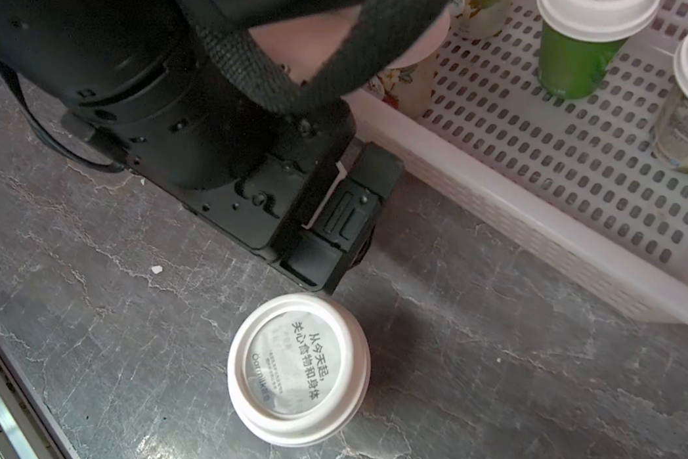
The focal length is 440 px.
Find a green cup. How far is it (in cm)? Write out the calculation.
Pixel: (571, 59)
Opposite edges: (539, 57), (606, 71)
Size in the image = √((606 − 539)² + (71 − 57)²) = 68 px
True size ≈ 4.6 cm
Distance = focal length × true size ÷ size in the image = 440 × 4.6 ÷ 68 = 29.8 cm
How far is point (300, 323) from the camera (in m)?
0.228
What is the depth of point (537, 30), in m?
0.367
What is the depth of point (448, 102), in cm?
35.2
